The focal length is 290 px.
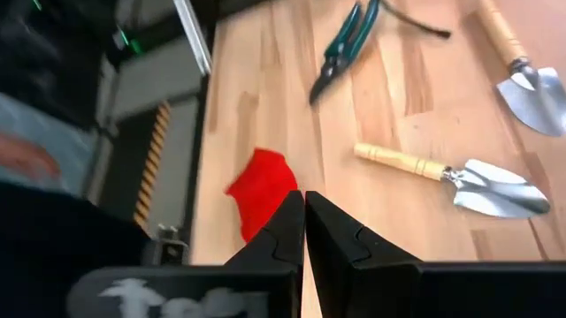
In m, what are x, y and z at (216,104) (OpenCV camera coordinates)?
(-0.103, -0.084, 0.455)

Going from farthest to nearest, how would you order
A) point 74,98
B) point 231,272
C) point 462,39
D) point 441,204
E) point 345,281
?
point 74,98, point 462,39, point 441,204, point 345,281, point 231,272

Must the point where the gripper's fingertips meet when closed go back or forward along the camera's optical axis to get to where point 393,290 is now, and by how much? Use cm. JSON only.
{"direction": "back", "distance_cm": 6.5}

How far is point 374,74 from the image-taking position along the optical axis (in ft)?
1.157

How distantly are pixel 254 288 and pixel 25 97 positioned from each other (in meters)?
0.555

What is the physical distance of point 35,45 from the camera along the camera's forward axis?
0.431 metres

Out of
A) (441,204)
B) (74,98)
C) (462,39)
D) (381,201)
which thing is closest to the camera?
(441,204)

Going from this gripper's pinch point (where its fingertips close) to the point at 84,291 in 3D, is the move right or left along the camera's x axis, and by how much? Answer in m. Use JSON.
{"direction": "left", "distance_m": 0.034}

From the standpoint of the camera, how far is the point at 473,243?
24.8 cm

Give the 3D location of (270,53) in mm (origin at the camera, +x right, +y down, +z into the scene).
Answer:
(-18, -162, 446)

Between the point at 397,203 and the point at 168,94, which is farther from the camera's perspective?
the point at 168,94

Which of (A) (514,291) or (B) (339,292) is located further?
(B) (339,292)

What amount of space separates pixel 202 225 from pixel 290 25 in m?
0.328

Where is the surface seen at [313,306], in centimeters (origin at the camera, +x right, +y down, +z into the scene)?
(3.2, 15.0, 28.7)

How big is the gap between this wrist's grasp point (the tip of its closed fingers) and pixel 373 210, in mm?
207

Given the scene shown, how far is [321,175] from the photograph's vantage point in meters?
0.335

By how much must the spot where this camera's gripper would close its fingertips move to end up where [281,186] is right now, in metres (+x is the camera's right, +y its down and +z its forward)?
(-0.010, 0.012, 0.194)

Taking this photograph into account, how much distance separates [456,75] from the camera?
30.8 centimetres

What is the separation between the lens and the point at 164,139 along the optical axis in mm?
478

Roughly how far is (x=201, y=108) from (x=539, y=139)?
1.398ft

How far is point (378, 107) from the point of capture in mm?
335

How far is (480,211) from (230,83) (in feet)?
1.216

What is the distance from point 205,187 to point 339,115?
206mm

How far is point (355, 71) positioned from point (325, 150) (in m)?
0.111

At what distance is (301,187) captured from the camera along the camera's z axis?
1.116 ft

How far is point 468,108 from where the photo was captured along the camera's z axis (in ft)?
0.955

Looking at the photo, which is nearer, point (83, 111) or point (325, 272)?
point (325, 272)
